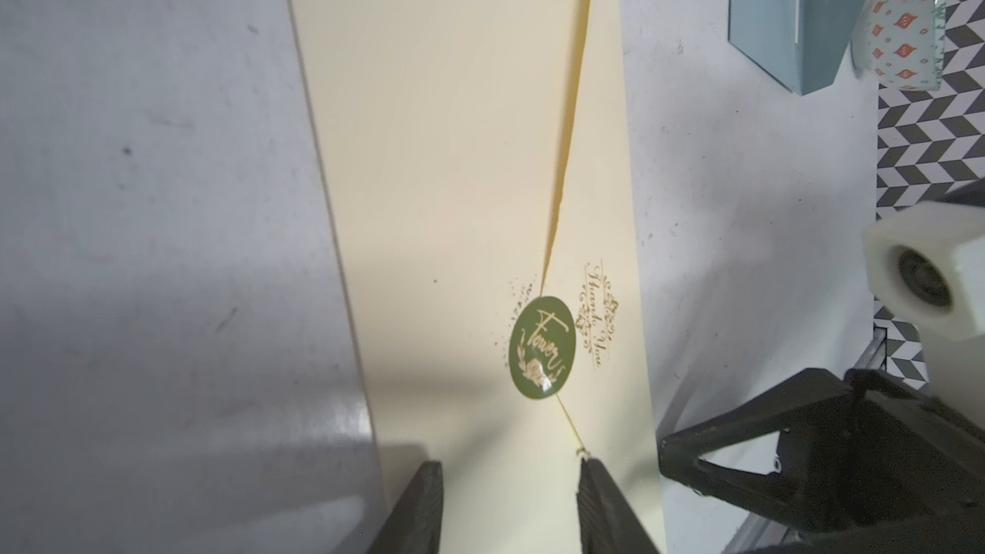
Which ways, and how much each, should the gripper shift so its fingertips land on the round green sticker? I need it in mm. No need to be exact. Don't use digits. right by seventeen millimetres; up by nine millimetres; forward by thirty-eight millimetres
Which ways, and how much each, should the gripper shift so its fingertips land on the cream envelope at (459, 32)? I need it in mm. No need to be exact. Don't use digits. left by eight millimetres; up by ninety millimetres; forward by fifty-three millimetres
